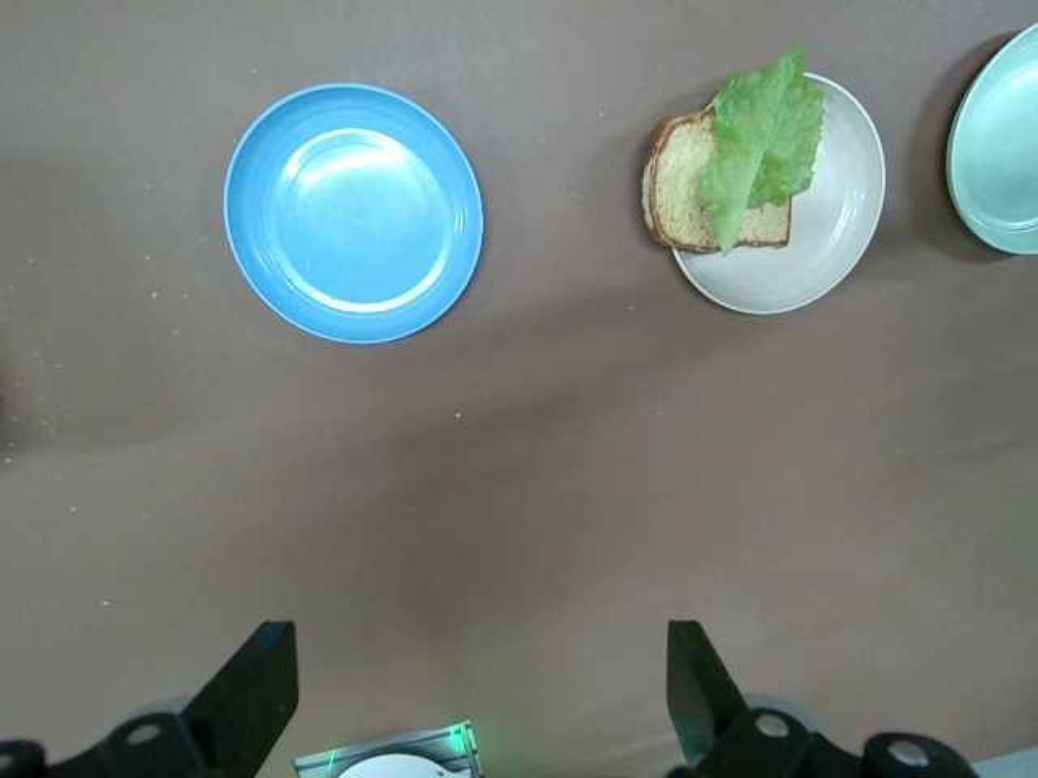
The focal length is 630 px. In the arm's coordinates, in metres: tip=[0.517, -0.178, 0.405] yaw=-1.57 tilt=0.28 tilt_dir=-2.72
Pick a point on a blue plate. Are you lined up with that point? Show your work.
Blue plate: at (354, 206)
Going straight down, the gripper lands at: (456, 309)
Gap right in the picture ≈ -0.078 m
Gap up in the picture ≈ 0.089 m
Picture right, in the arm's axes = (cos(yaw), sin(yaw)) = (cos(-1.57), sin(-1.57)) = (0.001, -1.000)
Picture up, in the arm's axes = (-sin(yaw), cos(yaw)) = (1.000, 0.001)
Move = gap right · picture right + gap up · picture up = -0.078 · (0.001, -1.000) + 0.089 · (1.000, 0.001) = (0.089, 0.078) m
New position = tip + move = (0.517, -0.178) + (0.089, 0.078) = (0.606, -0.100) m
Distance to move = √(0.089² + 0.078²) = 0.118 m
Lined up (within 0.02 m)? 0.118 ≥ 0.02, so no
